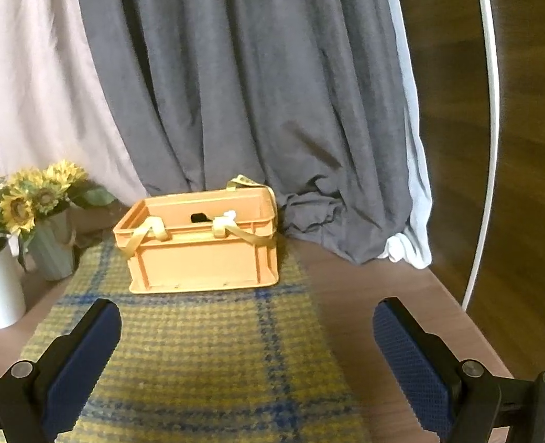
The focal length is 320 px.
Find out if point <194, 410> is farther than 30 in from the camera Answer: No.
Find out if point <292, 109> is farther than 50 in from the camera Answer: No.
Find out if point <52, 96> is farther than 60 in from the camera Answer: No.
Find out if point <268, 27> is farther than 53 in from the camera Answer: No.
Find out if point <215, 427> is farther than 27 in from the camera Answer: No.
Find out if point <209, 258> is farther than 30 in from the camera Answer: No.
